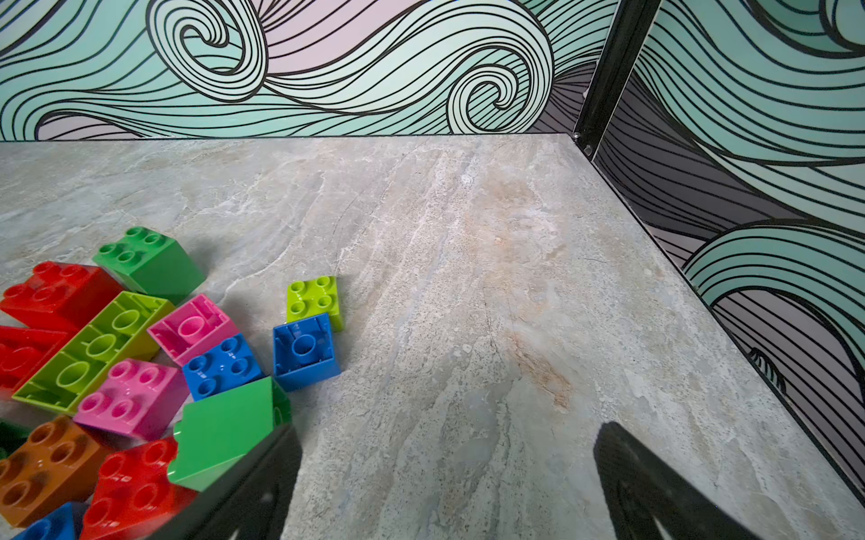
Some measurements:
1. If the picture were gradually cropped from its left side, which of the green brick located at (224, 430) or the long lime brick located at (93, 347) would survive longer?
The green brick.
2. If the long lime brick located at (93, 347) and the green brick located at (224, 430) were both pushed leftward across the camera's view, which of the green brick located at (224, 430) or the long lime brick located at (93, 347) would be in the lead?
The long lime brick.
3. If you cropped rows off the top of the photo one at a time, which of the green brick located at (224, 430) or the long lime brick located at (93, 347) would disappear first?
The long lime brick.
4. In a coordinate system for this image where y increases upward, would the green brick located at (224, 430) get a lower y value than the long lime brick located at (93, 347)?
Yes.
